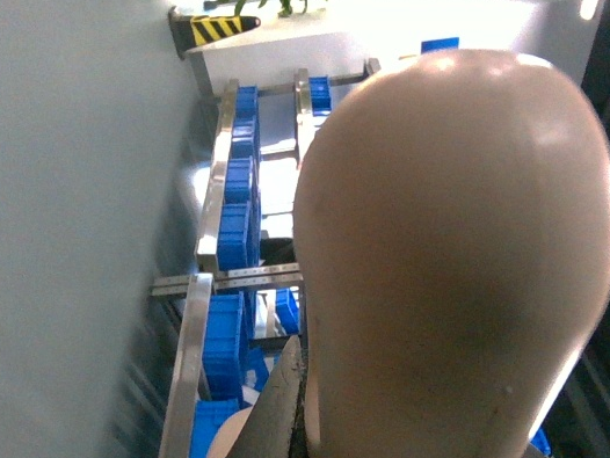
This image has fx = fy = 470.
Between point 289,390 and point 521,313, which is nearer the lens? point 521,313
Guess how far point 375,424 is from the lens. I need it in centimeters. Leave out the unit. 6.5
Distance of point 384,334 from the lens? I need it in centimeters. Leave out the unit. 6.0
